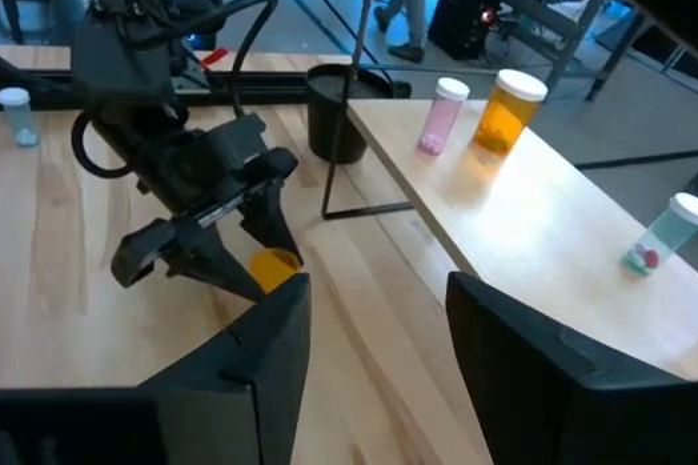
From the camera's view, is the white cap located at [520, 84] positioned to the right of the gripper? Answer yes or no. Yes
State whether the fingertips appear to the right or left of the bottle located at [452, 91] in the image. Left
gripper needs to back off from the white cap located at [520, 84] — up or down in the frame? Down
